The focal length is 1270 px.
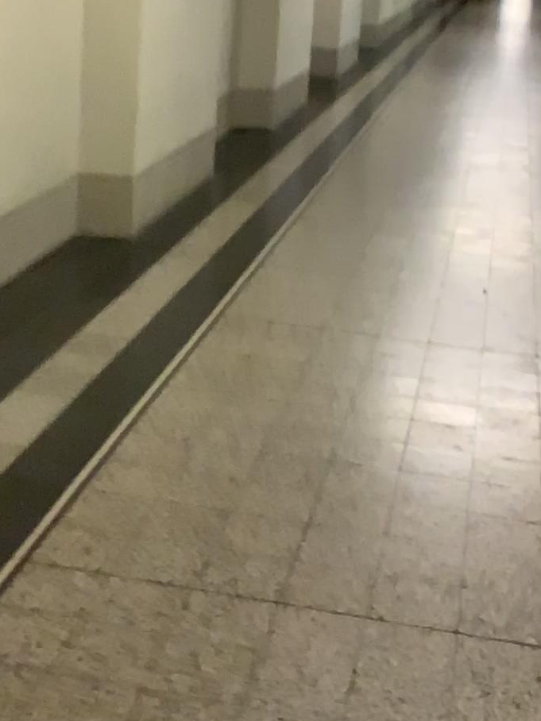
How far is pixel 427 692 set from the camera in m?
2.71

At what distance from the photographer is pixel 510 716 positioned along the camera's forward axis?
265 cm

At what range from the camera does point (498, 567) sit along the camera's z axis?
3224 mm

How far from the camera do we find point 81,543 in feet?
10.5

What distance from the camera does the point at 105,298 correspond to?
16.4 feet

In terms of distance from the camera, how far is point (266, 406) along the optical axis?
4120 mm

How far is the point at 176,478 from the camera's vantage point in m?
3.59

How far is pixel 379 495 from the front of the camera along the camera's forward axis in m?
3.56

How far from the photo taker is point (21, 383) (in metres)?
4.20
